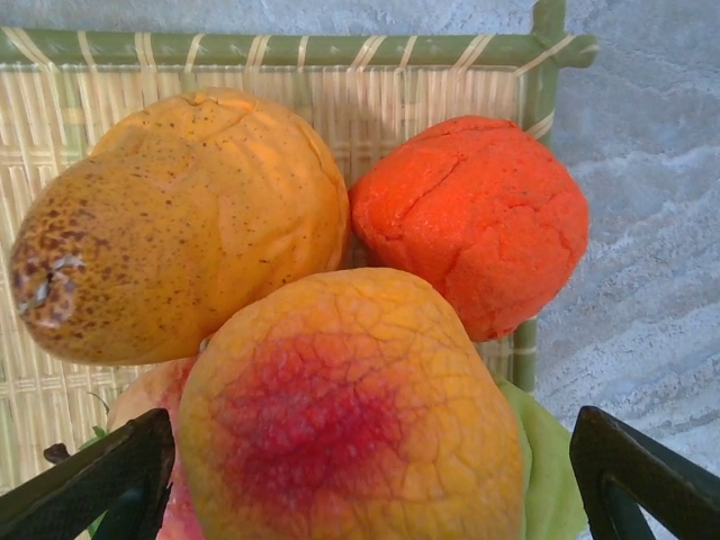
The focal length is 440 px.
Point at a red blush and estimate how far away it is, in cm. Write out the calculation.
Location: (348, 415)
Endpoints: (222, 456), (394, 394)
Size in pixels = √((394 − 222)² + (456 − 394)²) = 183 px
Real size ≈ 3.0 cm
Distance = focal length × real size ÷ size in pixels = 440 × 3.0 ÷ 183 = 7.2 cm
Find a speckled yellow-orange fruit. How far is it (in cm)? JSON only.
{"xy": [180, 225], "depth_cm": 7.3}
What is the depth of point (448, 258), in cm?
9.9
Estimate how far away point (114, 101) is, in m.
0.130
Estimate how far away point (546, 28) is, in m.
0.125
